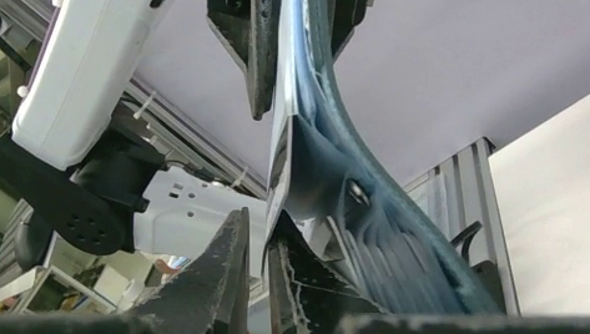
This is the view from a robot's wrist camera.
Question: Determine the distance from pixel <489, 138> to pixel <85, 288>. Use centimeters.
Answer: 457.5 cm

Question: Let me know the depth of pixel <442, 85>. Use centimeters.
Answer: 68.5 cm

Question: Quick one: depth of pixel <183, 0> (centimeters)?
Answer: 66.0 cm

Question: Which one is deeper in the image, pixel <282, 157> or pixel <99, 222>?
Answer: Pixel <99, 222>

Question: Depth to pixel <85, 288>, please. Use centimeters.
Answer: 463.4 cm

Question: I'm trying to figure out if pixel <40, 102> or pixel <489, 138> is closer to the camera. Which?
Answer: Pixel <40, 102>

